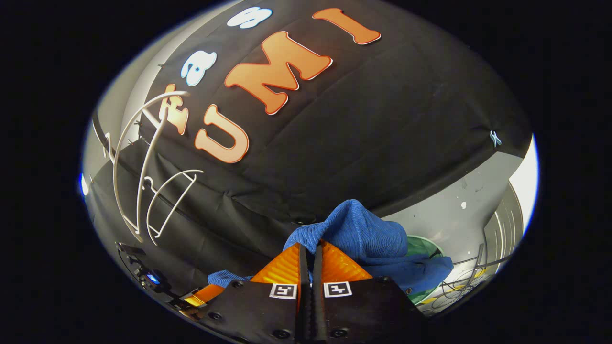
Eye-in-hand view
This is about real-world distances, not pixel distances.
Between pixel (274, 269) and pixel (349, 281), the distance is 5 centimetres.
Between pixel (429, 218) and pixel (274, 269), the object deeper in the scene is pixel (429, 218).
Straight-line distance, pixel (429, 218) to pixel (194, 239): 161 centimetres.
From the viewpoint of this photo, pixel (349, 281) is 7 centimetres away.
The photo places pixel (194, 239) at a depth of 73 centimetres.
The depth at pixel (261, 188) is 87 centimetres.
